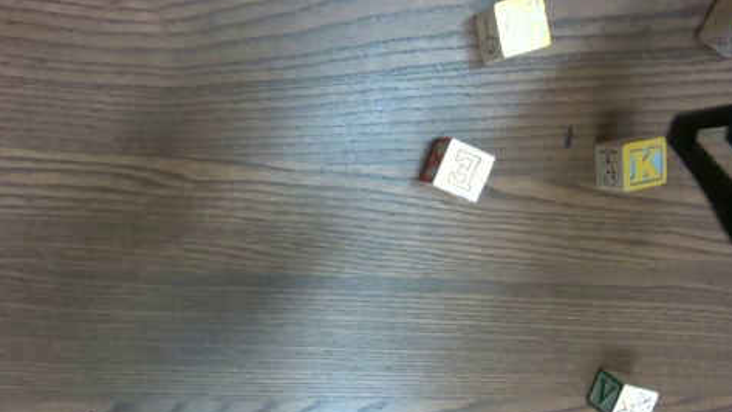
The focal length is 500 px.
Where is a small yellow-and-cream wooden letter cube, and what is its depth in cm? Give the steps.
Position in the image: (509, 25)
Edge pixels: (478, 37), (547, 18)
Apparent span = sqrt((547 - 478)^2 + (37 - 18)^2) = 72 px
True span: about 4.0 cm
Depth = focal length * true span / apparent span = 500 * 4.0 / 72 = 27.8 cm
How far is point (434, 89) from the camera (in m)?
0.316
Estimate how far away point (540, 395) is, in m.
0.382
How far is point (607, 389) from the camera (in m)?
0.371
